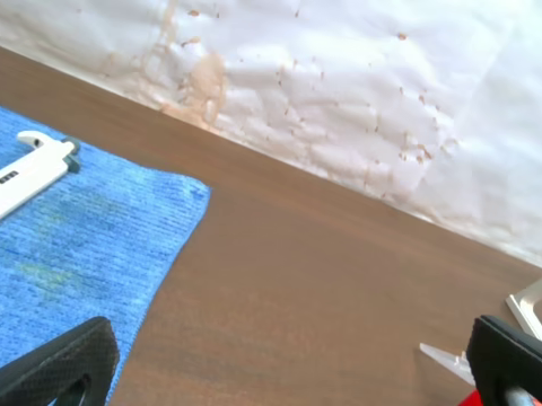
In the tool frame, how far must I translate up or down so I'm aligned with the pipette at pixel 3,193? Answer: 0.049 m down
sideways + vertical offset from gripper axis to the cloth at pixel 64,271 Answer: 0.179 m left, 0.098 m down
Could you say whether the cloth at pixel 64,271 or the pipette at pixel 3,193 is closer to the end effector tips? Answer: closer: the cloth
